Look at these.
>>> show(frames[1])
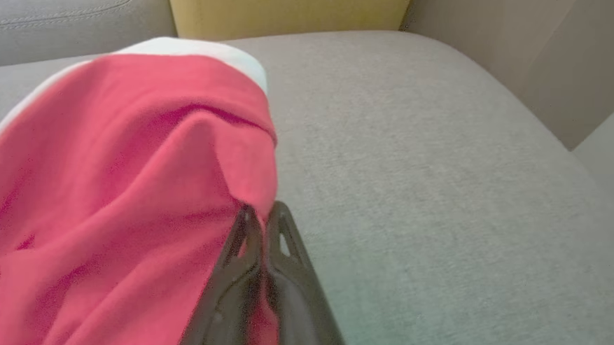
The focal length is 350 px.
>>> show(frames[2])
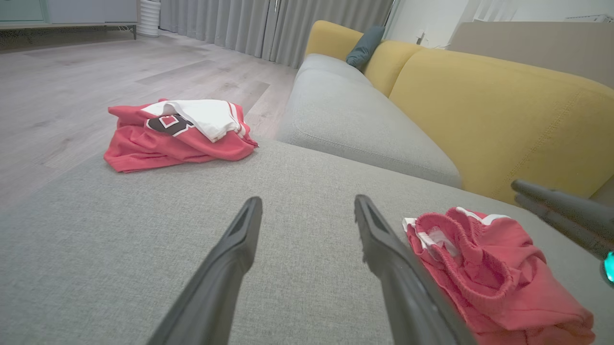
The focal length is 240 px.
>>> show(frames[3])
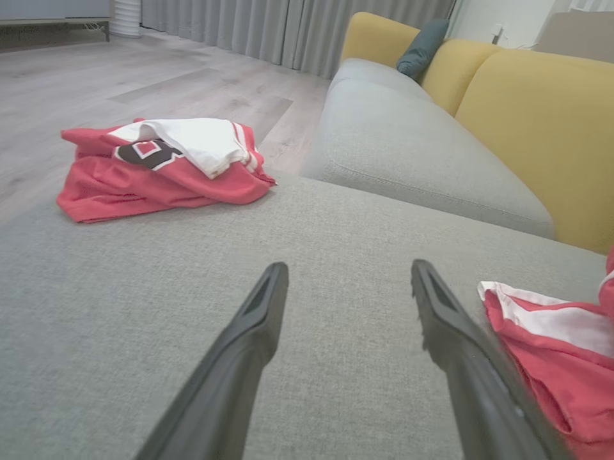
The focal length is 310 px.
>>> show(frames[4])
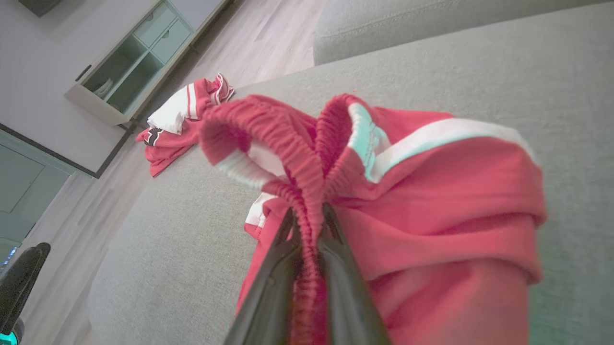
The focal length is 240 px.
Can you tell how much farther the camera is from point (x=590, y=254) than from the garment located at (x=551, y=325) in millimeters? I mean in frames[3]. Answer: 194 millimeters
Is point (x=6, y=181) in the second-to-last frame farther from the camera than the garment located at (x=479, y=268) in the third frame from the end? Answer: yep
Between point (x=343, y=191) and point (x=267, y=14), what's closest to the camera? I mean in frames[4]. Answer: point (x=343, y=191)
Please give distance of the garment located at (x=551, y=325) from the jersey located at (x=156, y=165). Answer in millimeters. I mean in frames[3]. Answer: 351 millimeters
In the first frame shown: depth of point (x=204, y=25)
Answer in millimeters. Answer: 400 millimeters
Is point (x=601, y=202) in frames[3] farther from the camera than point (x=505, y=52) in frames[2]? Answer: nope
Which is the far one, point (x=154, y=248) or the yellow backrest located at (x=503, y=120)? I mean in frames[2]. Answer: the yellow backrest located at (x=503, y=120)
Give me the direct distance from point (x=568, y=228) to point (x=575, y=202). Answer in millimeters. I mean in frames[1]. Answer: 27 millimeters
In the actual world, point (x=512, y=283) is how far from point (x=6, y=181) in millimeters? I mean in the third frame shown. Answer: 1203 millimeters
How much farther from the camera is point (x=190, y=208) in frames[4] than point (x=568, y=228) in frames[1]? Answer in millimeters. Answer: 77 millimeters
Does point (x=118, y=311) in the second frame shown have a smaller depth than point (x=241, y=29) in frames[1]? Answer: yep
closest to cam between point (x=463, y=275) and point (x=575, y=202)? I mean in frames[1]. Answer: point (x=463, y=275)
